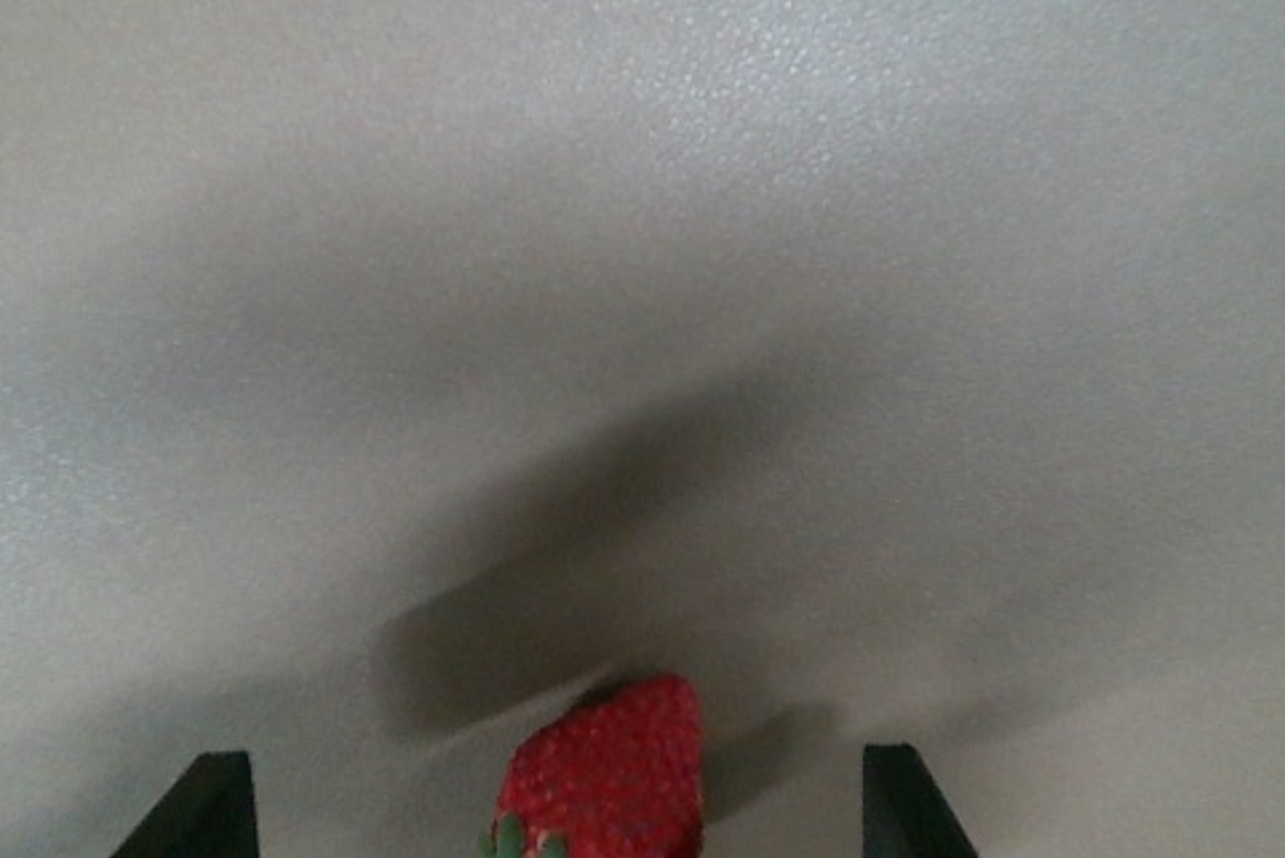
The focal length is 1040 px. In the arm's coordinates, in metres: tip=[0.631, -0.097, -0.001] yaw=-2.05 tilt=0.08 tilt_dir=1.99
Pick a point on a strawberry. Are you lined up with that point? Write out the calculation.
Strawberry: at (597, 837)
Going straight down, the gripper lands at: (561, 765)
Offset right in the picture ≈ 0.007 m
Offset up in the picture ≈ -0.001 m
Picture right, in the arm's axes = (cos(yaw), sin(yaw)) = (cos(-2.05), sin(-2.05)) = (-0.461, -0.887)
Picture up, in the arm's axes = (-sin(yaw), cos(yaw)) = (0.887, -0.461)
Move = offset right * picture right + offset up * picture up = 0.007 * (-0.461, -0.887) + (-0.001) * (0.887, -0.461) = (-0.004, -0.006) m
Goal = tip + move = (0.631, -0.097) + (-0.004, -0.006) = (0.627, -0.103) m
Distance to move = sqrt((-0.004)^2 + (-0.006)^2) = 0.007 m
Lined up (within 0.02 m)? 0.007 < 0.02, so yes
